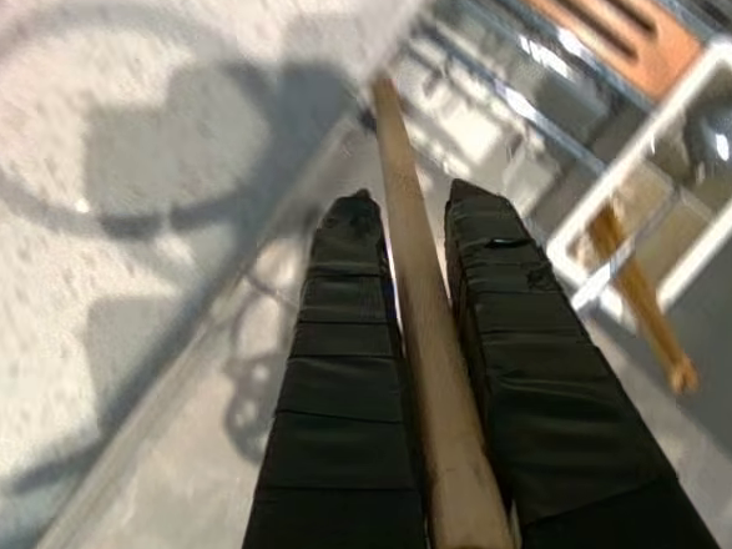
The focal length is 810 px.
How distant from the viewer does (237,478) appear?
1.129 m

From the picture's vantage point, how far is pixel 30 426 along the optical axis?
9.32 inches

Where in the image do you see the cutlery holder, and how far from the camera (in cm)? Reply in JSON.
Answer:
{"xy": [682, 174], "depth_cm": 47.1}

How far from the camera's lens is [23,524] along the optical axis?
0.791ft

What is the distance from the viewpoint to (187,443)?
1.132m

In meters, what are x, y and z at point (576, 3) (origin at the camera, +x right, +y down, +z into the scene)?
(0.121, -0.156, 0.464)

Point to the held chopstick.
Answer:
[425, 336]

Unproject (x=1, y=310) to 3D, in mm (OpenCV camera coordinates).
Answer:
(-105, 10, 230)

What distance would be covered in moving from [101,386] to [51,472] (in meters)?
0.031

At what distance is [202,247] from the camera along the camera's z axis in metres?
0.229

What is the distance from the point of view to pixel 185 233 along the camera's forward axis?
0.228m

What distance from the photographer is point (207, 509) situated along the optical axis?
44.91 inches

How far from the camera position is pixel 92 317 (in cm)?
23.2
